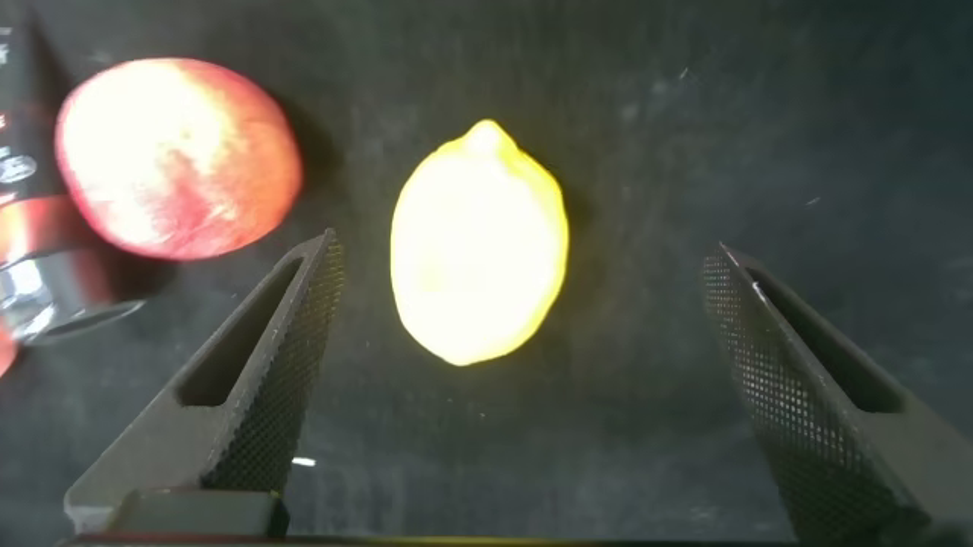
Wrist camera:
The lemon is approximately 7.1 centimetres in width.
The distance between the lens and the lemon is 15.3 centimetres.
